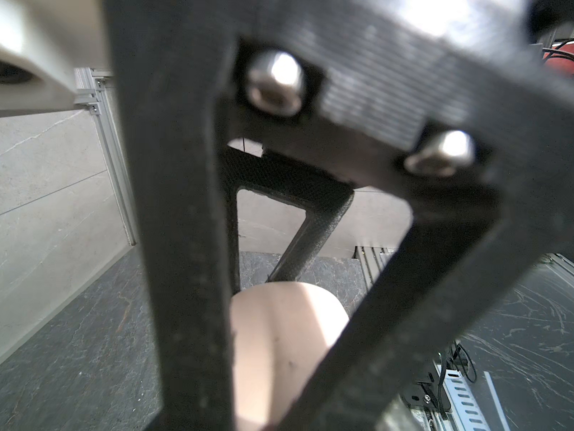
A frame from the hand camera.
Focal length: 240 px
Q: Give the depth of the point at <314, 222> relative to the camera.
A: The camera sees the point at <314, 222> at a depth of 4 inches.
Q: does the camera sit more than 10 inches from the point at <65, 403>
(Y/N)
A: Y
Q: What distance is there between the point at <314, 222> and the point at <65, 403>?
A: Between the point at <314, 222> and the point at <65, 403>, the distance is 22 inches.
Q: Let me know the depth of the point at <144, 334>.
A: The point at <144, 334> sits 20 inches from the camera.
